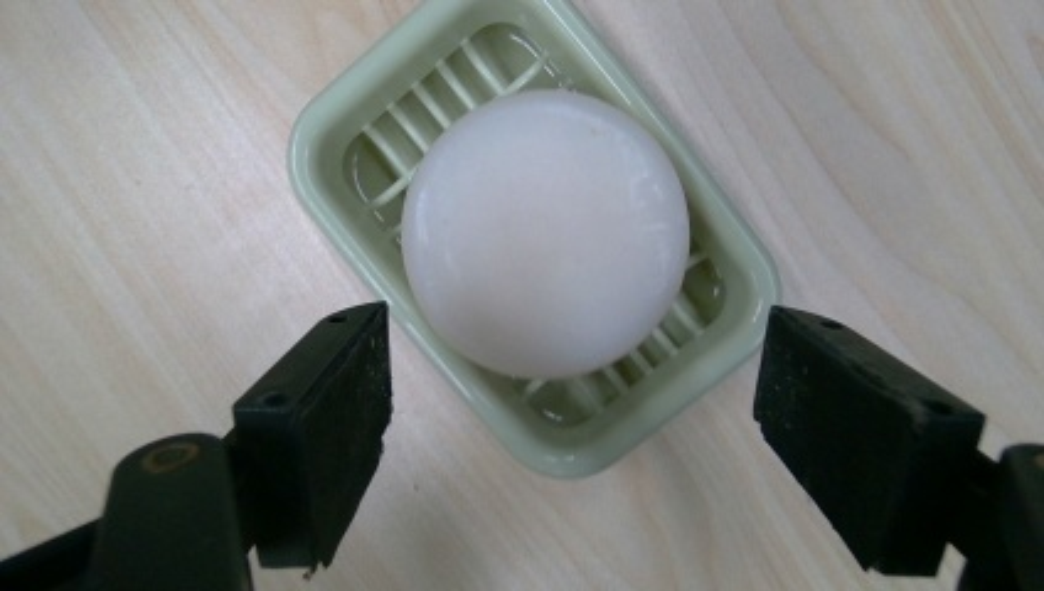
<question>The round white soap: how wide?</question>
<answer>approx. 6.3 cm</answer>
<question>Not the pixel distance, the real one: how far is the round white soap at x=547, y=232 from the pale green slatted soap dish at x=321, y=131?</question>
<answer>approx. 6.6 cm</answer>
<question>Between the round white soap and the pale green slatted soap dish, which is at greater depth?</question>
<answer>the pale green slatted soap dish</answer>
